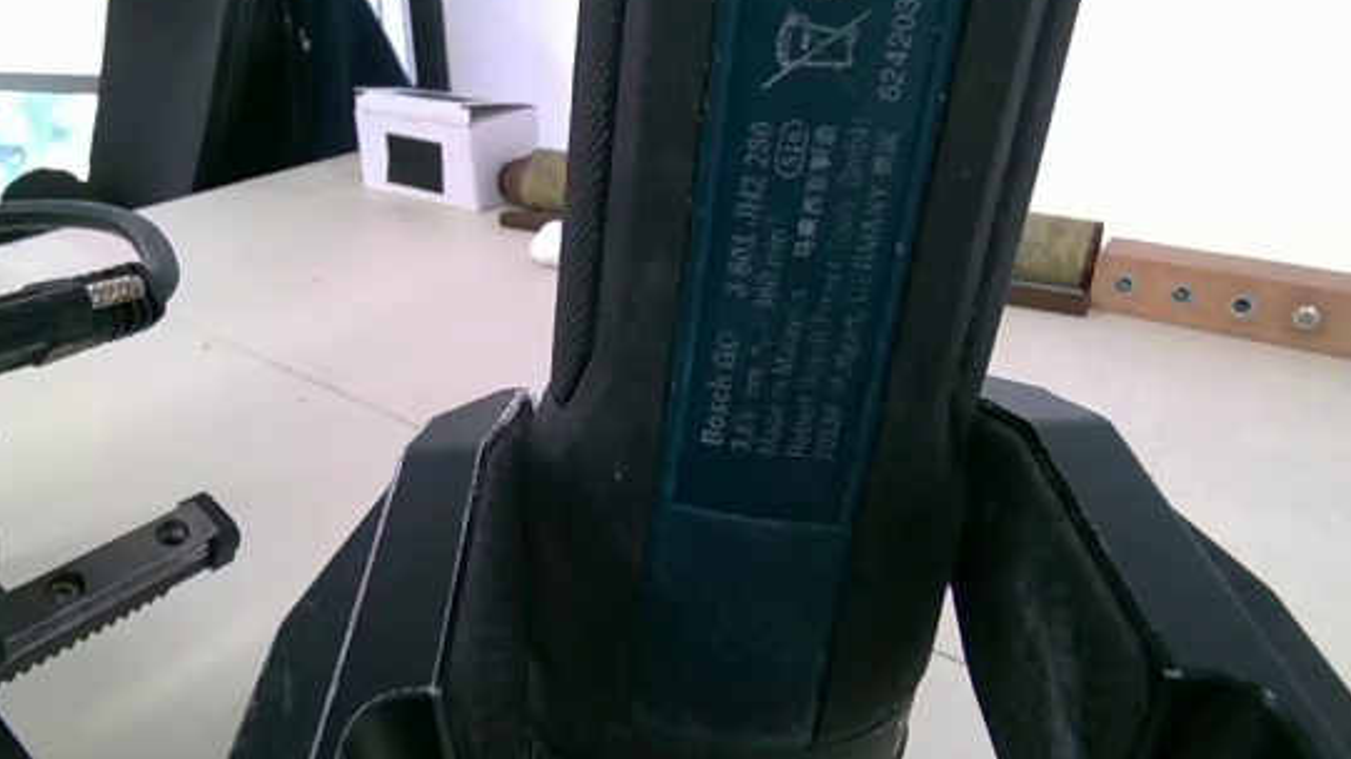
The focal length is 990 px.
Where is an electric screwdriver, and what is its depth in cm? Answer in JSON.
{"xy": [830, 1], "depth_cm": 6.3}
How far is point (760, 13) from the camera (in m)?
0.064
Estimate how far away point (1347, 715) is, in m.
0.058
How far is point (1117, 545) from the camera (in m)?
0.063
